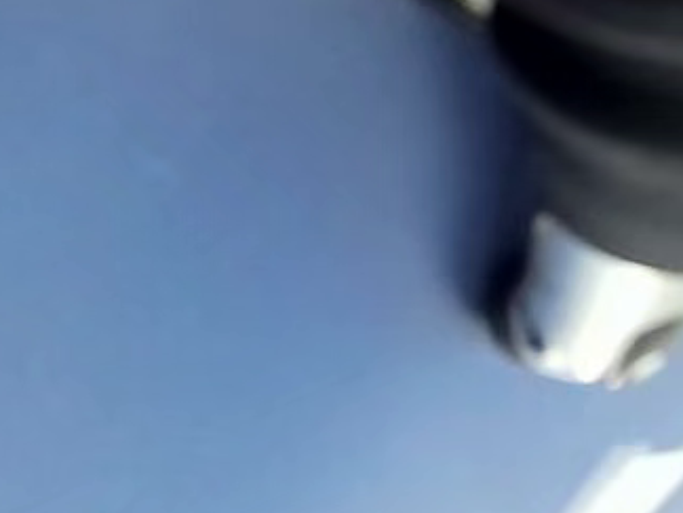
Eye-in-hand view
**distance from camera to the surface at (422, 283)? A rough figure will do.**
10 cm

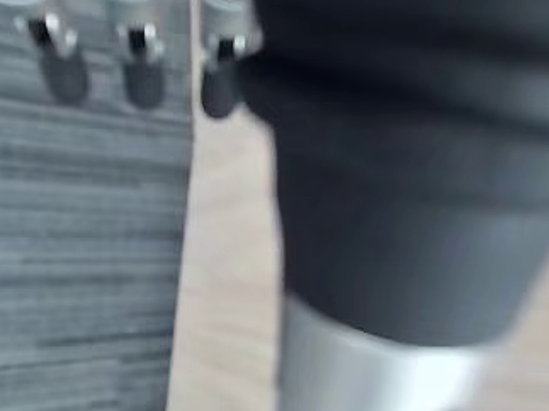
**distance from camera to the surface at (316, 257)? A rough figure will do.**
6 cm

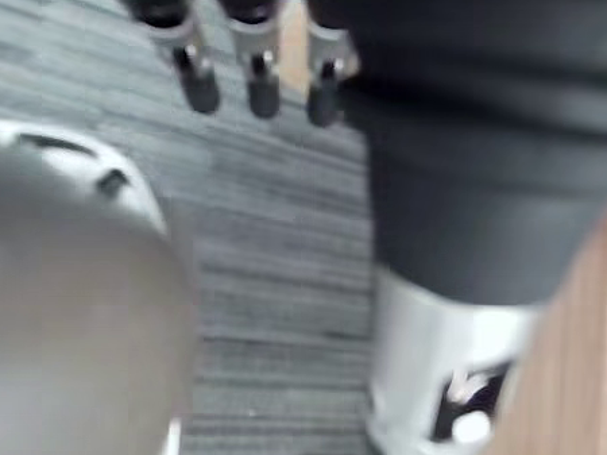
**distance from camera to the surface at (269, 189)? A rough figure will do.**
63 cm

